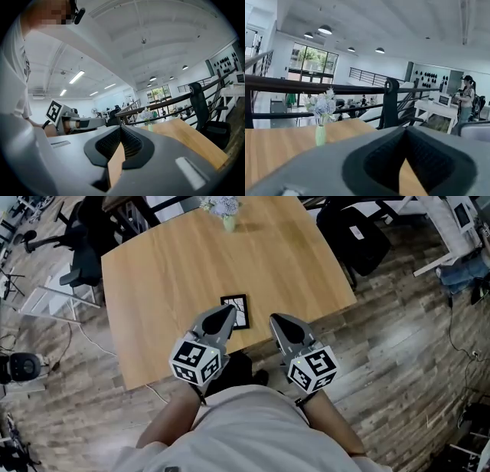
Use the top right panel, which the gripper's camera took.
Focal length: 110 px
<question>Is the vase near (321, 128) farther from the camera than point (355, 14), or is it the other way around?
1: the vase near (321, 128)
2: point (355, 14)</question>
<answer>2: point (355, 14)</answer>
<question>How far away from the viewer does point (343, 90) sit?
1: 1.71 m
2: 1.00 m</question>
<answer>2: 1.00 m</answer>
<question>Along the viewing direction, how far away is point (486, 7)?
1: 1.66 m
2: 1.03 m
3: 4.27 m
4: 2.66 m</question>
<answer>2: 1.03 m</answer>
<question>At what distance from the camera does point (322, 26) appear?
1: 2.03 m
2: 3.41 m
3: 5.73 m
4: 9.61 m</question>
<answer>2: 3.41 m</answer>
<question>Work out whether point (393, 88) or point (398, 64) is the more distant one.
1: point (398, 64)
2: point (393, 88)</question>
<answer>1: point (398, 64)</answer>
